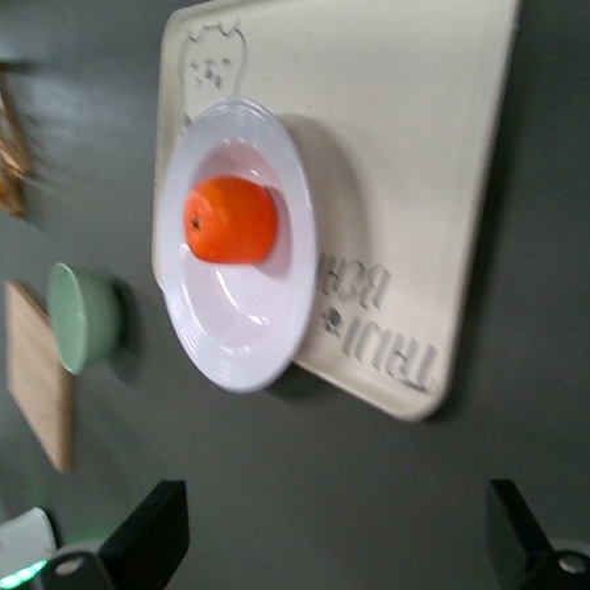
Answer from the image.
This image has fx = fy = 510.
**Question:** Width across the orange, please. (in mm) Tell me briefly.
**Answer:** roughly 68 millimetres

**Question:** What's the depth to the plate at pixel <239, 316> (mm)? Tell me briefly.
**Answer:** The depth is 452 millimetres.

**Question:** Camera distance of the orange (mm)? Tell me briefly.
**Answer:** The camera is 366 millimetres from the orange.

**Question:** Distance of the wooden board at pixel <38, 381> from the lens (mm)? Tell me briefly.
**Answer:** Around 920 millimetres.

